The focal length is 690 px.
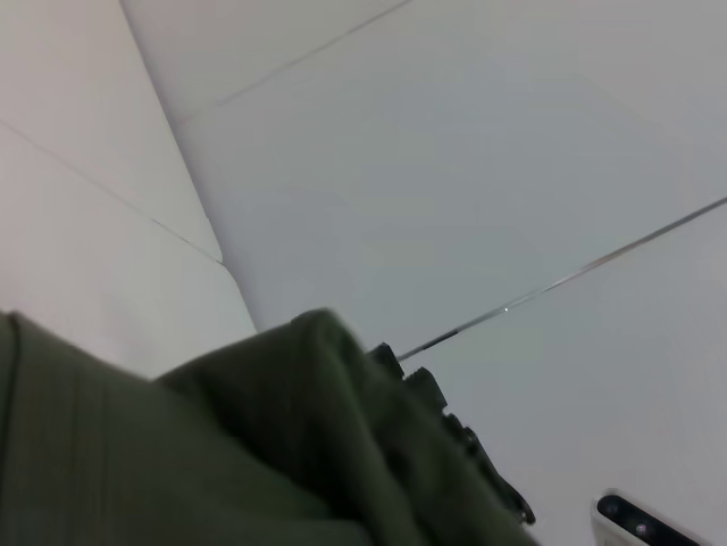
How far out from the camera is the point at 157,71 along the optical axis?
0.832 metres

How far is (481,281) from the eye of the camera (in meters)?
0.702

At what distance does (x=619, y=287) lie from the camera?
67.2 cm

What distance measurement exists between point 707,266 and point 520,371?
19.9cm

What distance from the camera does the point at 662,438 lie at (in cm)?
63.8

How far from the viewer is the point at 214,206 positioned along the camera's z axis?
0.781m

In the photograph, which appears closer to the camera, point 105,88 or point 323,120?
point 105,88

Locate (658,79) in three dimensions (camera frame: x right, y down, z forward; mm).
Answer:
(305, -199, 705)

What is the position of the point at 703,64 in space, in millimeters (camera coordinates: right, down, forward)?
(347, -212, 698)

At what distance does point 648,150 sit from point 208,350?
0.468m

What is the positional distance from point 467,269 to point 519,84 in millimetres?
205

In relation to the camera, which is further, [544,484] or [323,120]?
[323,120]

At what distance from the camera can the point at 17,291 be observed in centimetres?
33.9

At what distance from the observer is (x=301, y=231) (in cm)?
75.3

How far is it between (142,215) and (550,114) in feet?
1.385

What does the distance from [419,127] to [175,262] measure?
311 millimetres

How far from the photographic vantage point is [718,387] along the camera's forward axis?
2.092 ft

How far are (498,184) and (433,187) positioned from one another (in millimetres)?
67

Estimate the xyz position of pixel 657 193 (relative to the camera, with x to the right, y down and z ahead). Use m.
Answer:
(0.294, -0.081, 0.683)

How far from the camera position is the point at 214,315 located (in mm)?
615
